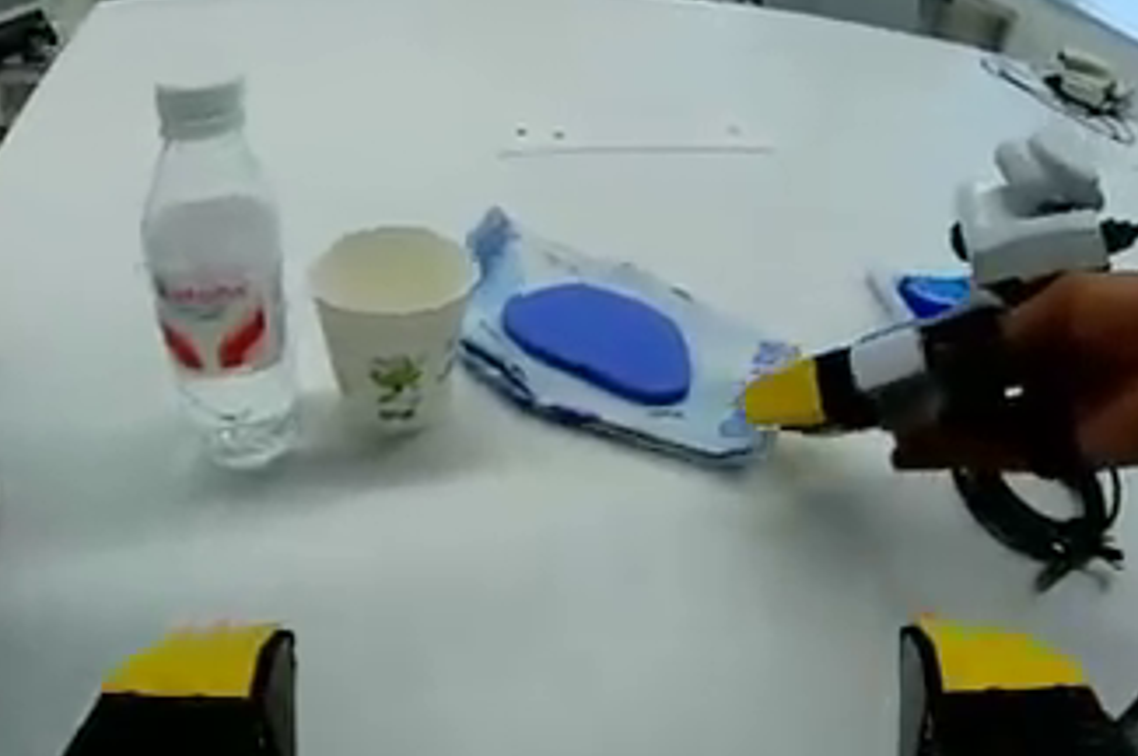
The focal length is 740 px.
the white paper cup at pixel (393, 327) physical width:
6 cm.
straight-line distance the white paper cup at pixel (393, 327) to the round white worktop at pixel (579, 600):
13 cm.
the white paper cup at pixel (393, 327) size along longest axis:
9 cm.
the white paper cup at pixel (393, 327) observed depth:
29 cm.
